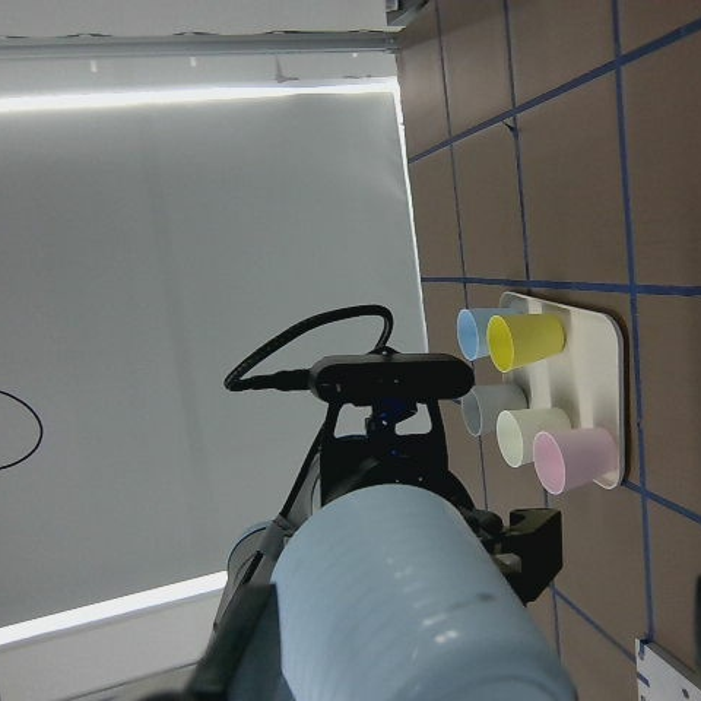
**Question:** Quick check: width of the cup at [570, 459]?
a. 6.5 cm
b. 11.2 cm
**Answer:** a

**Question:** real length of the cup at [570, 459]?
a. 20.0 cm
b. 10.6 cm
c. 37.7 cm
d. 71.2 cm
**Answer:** b

